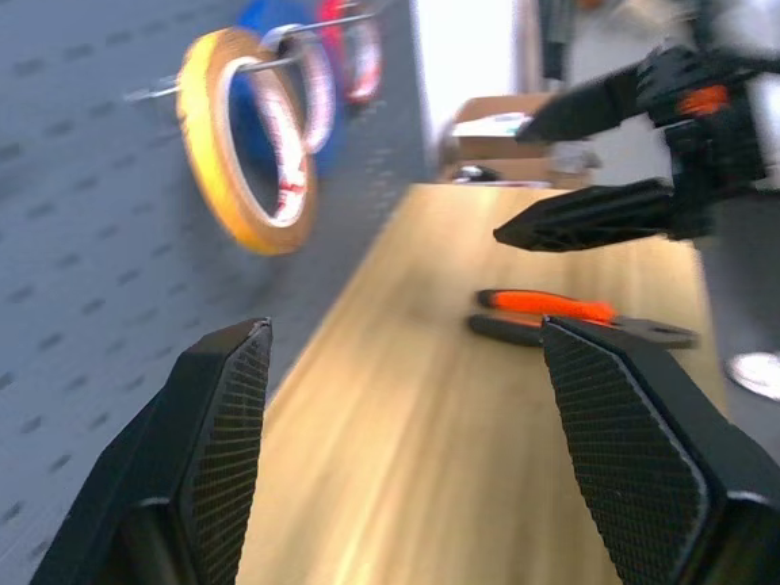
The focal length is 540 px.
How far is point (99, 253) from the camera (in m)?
0.229
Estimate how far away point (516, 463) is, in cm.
31.2
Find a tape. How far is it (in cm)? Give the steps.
Pixel: (217, 54)
Edge pixels: (214, 33), (276, 253)
Size in the image = sqrt((276 - 214)^2 + (253 - 33)^2) = 229 px
True size ≈ 10.6 cm
Distance = focal length * true size / size in the image = 540 * 10.6 / 229 = 25.0 cm
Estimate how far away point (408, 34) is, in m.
0.548
